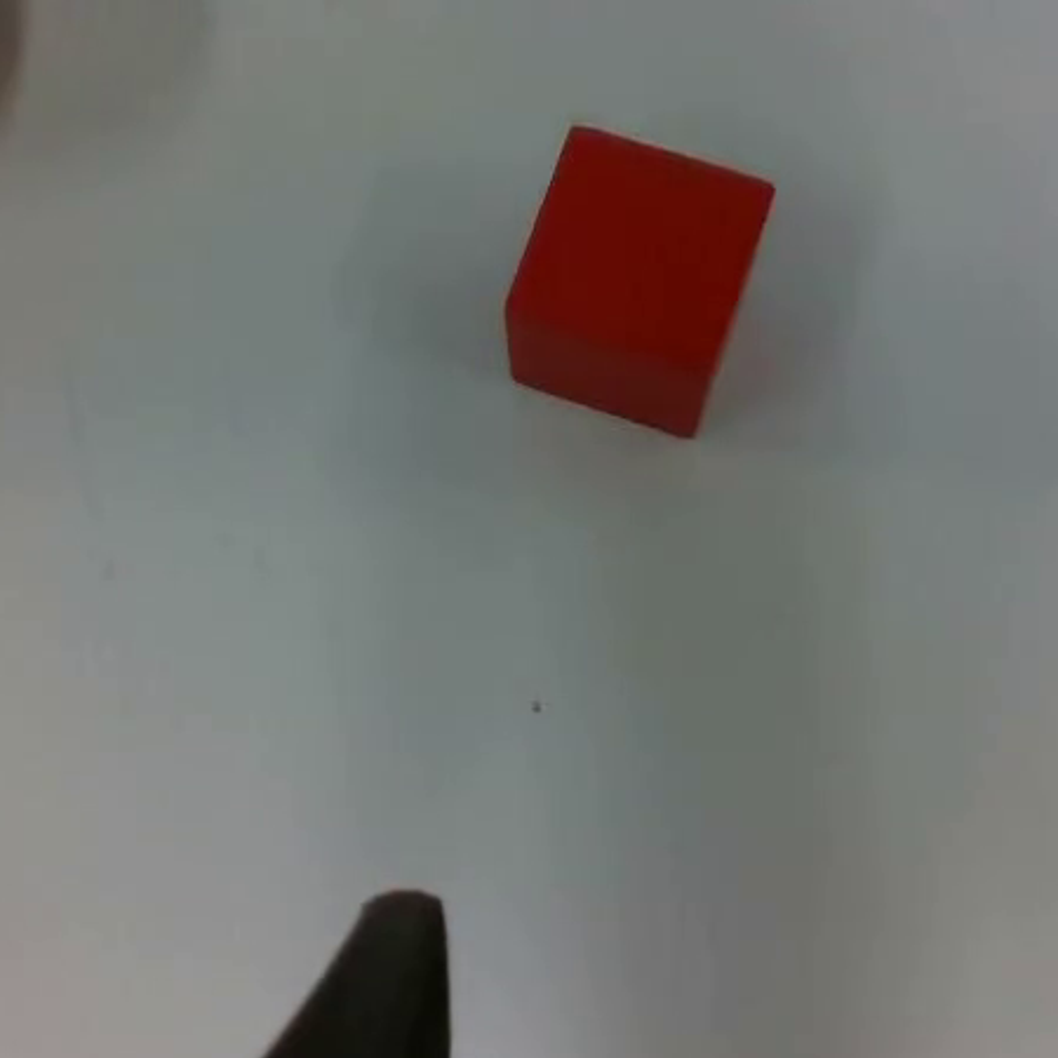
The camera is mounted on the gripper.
* **width of the red cube at x=635, y=278 (cm):** 5.0
